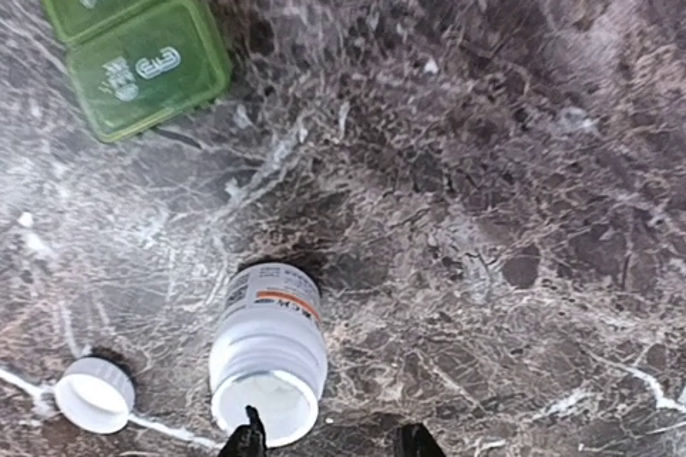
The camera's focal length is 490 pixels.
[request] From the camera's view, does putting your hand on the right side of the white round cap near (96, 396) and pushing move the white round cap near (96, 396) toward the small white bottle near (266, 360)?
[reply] No
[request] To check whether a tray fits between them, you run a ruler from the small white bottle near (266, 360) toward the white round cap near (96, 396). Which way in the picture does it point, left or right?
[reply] Left
